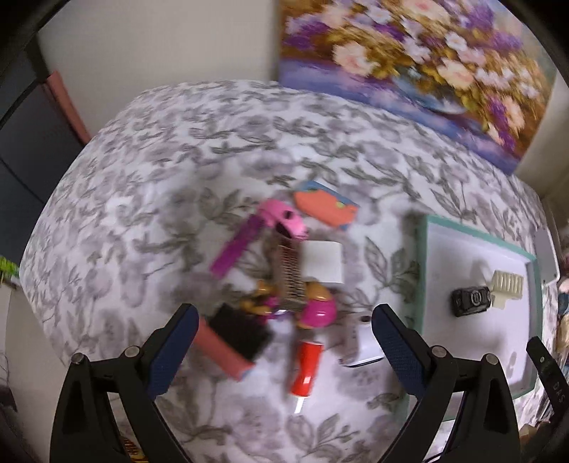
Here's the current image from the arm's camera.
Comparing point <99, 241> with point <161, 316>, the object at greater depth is point <99, 241>.
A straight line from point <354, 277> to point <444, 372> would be 16.8 centimetres long.
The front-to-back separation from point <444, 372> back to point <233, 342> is 11.0 centimetres.
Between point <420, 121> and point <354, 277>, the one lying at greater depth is point <420, 121>.
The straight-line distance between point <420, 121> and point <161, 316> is 54.3 centimetres.
